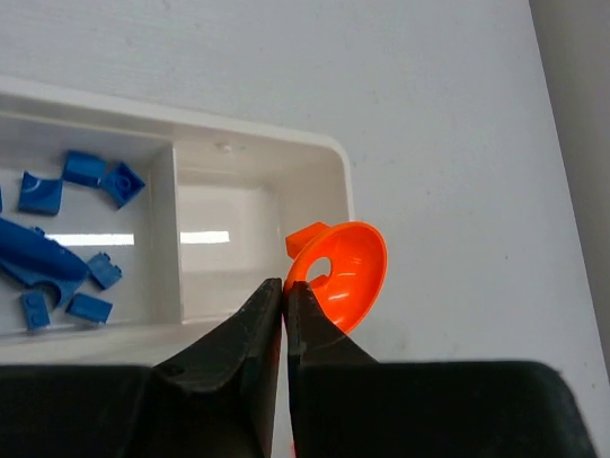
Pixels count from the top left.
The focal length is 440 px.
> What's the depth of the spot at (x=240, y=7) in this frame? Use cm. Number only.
30.0
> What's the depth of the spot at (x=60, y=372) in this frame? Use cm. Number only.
3.4
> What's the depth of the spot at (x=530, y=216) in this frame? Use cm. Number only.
47.7
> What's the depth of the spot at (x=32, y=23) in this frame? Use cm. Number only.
22.2
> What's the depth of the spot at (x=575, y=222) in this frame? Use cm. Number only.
54.4
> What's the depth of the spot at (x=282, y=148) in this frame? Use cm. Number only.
23.0
